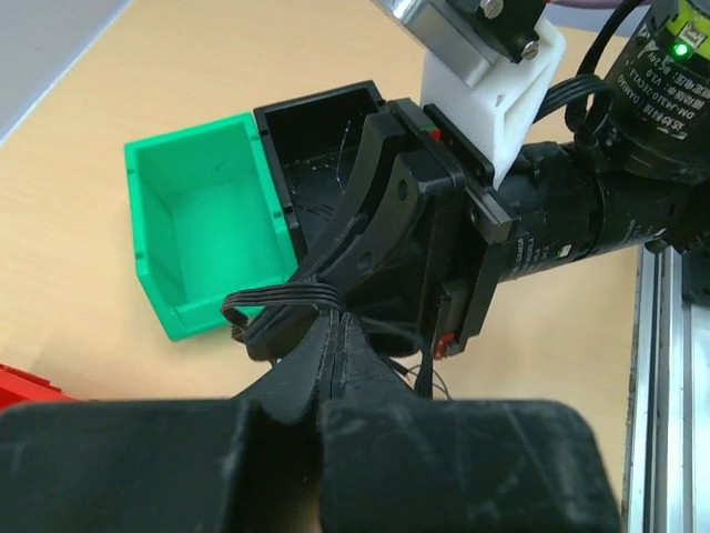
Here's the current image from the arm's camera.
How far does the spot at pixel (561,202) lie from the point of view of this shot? Approximately 17.8cm.
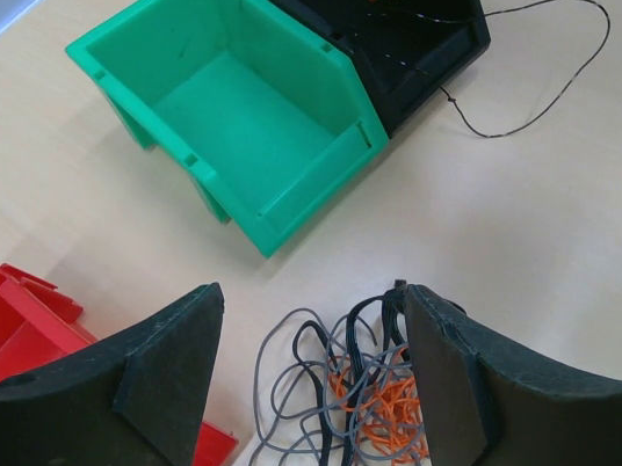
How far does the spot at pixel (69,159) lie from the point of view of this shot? Approximately 36.1cm.
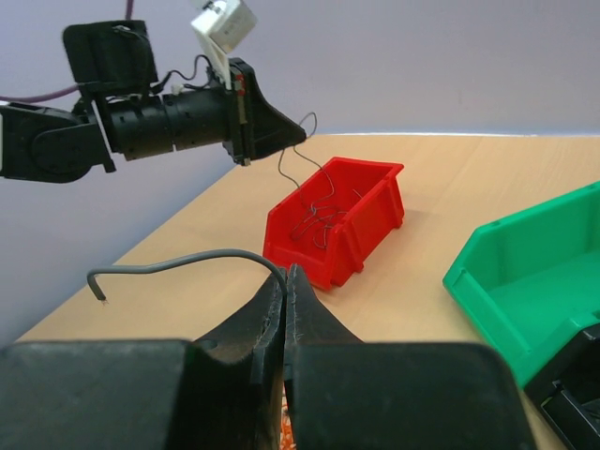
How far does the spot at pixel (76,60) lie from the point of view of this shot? Approximately 29.7cm.
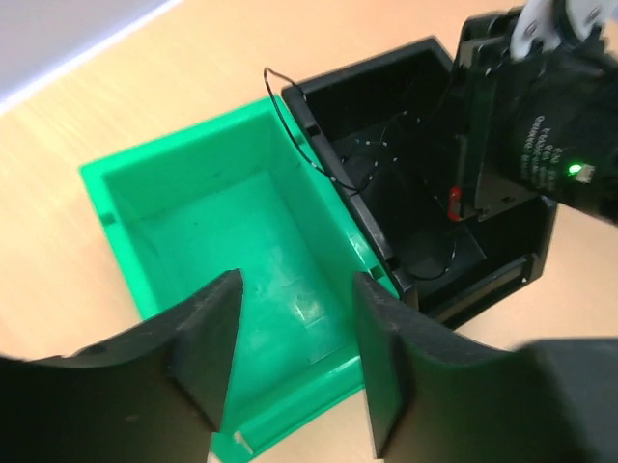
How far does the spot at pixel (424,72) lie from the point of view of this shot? Approximately 28.0cm.
